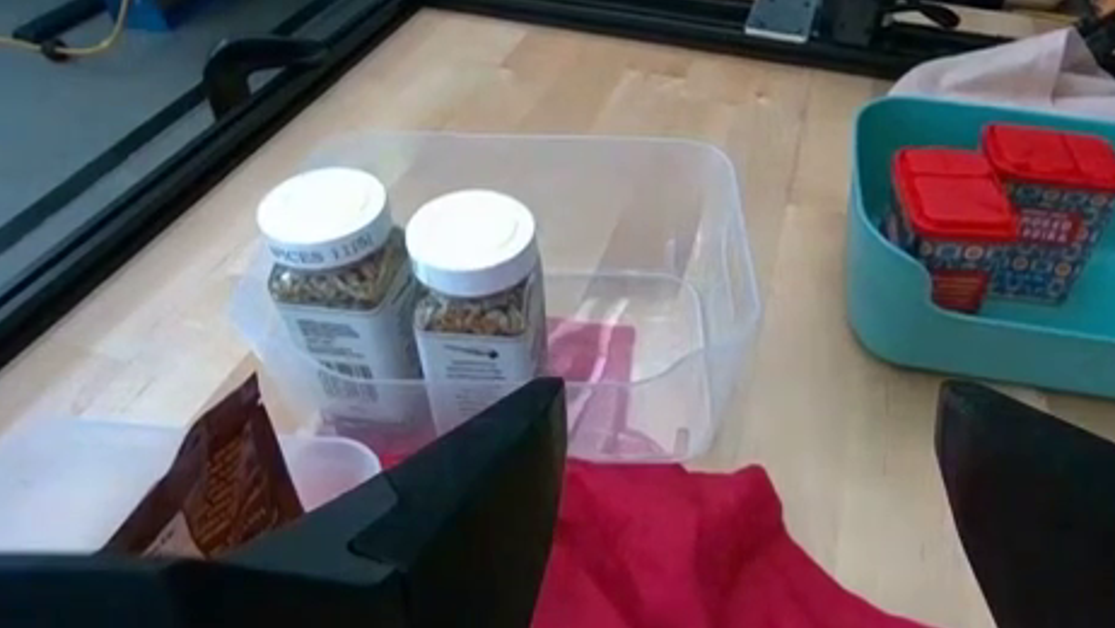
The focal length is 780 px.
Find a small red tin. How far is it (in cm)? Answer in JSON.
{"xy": [956, 223], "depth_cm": 34.1}
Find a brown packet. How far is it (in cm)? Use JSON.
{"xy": [223, 498], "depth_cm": 20.7}
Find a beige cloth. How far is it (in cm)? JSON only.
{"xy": [1038, 73], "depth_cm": 55.0}
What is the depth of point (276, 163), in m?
0.49
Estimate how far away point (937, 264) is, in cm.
34.9
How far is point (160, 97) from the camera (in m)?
2.28
